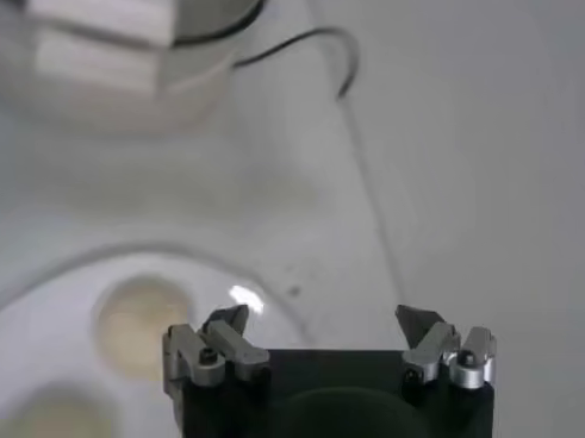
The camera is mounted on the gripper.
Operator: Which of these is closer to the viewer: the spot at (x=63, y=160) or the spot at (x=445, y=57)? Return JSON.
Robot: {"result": "spot at (x=63, y=160)"}
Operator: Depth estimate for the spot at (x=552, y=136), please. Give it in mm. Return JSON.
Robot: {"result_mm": 442}
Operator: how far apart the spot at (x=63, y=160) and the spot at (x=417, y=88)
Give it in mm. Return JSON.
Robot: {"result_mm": 422}
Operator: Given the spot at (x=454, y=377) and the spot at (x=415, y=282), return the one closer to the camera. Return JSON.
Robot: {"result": "spot at (x=454, y=377)"}
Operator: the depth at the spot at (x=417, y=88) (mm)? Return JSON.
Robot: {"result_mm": 512}
